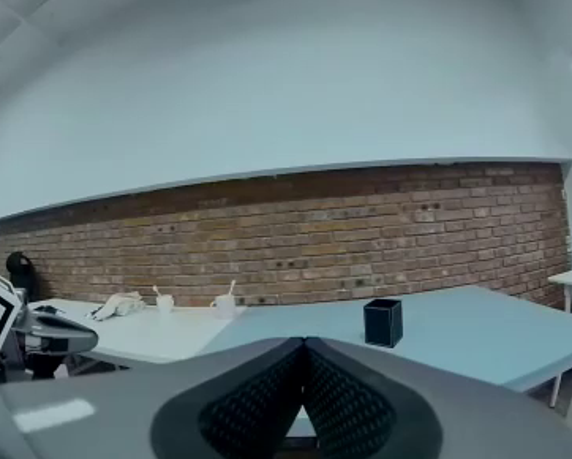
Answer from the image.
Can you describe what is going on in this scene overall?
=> A gripper is pointed toward tables in a room whose wall is painted plain above and left bare below. A dark open-topped container stands on the nearer table, while two white cups with sticks in them and a crumpled pale cloth lie farther to the left. Part of a grey machine shows at the left edge.
So how far away from us is the point at (x=368, y=117) in this picture? A rough figure will do. Tell me briefly.
=> Around 101 cm.
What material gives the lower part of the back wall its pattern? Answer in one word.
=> Brick
Please tell me whether the point at (x=482, y=98) or the pen holder near (x=383, y=322) is farther from the camera. Tell me briefly.
=> The point at (x=482, y=98) is further away.
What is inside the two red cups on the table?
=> The two cups are white, not red, and each has a stick-like item poking out of it.
